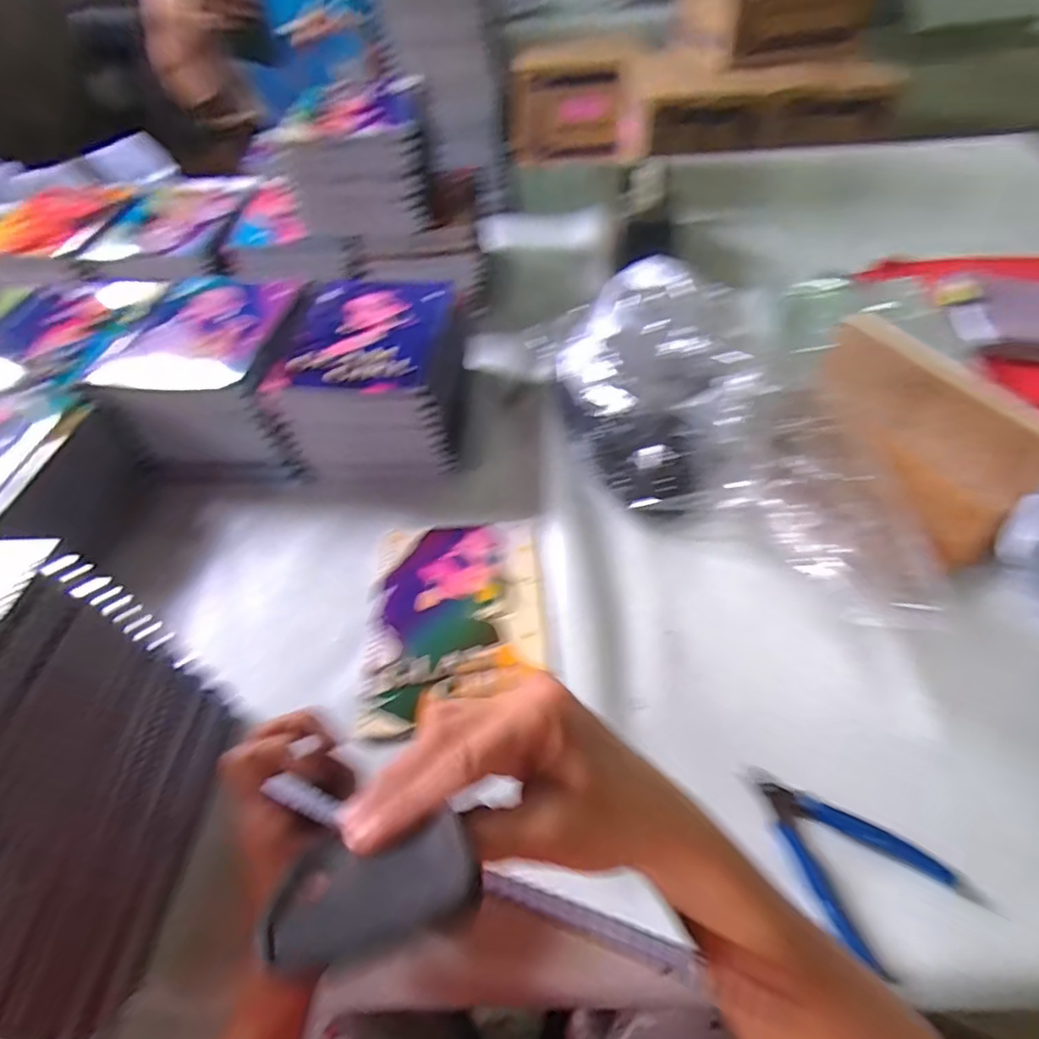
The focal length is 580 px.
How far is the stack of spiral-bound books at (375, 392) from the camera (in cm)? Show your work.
Edge pixels: (259, 388), (467, 388)
Physical span ~ 22.5 cm
Span in pixels = 467 - 259 = 208 px
Depth = focal length * physical span / span in pixels = 580 * 22.5 / 208 = 62.7 cm
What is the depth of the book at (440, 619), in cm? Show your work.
Edge pixels: (402, 532), (402, 739)
Physical span ~ 17.8 cm
Span in pixels = 739 - 532 = 207 px
Depth = focal length * physical span / span in pixels = 580 * 17.8 / 207 = 49.9 cm
